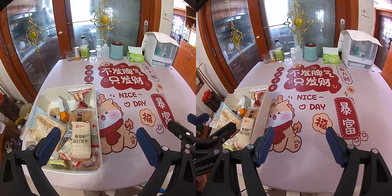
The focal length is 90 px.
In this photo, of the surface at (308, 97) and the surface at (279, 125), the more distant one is the surface at (308, 97).
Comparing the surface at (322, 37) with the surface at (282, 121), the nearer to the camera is the surface at (282, 121).
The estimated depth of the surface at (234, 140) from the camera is 10.6 inches.
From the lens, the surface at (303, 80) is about 20.6 inches away.
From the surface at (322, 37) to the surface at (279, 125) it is 28.6 inches.
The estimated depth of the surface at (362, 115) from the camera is 12.7 inches.
